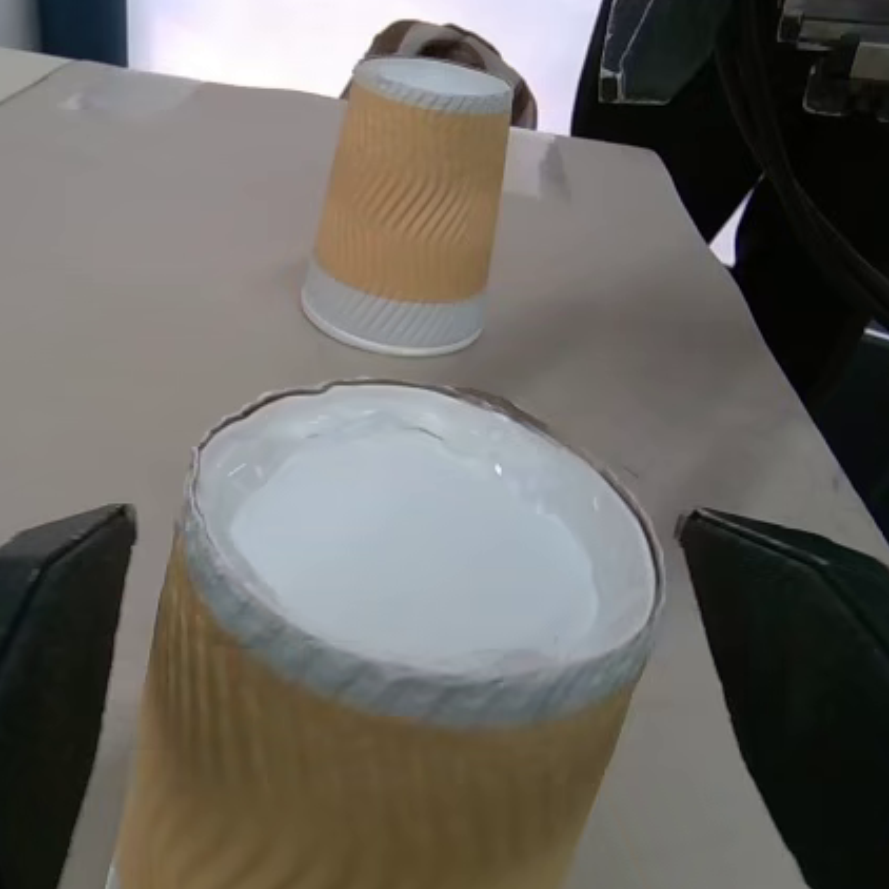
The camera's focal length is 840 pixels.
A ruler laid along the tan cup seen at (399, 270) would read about 3.8 inches.
